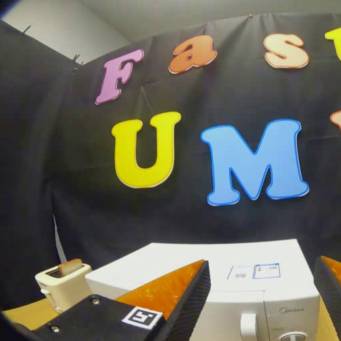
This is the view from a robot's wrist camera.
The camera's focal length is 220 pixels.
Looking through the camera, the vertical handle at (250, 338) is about 20 centimeters away.
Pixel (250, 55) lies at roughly 71 centimeters from the camera.
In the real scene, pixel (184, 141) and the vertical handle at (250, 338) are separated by 67 centimeters, point to point.
